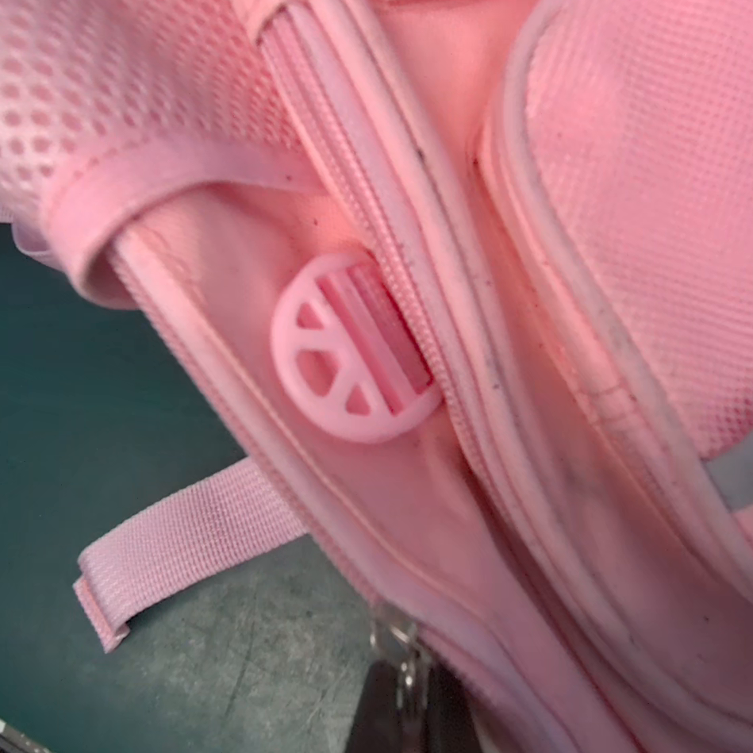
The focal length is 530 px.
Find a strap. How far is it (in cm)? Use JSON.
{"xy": [227, 518], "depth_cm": 18.9}
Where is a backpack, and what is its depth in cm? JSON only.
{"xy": [635, 270], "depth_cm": 9.5}
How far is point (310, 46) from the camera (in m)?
0.081
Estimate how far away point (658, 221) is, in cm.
9.5
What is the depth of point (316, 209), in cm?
9.2
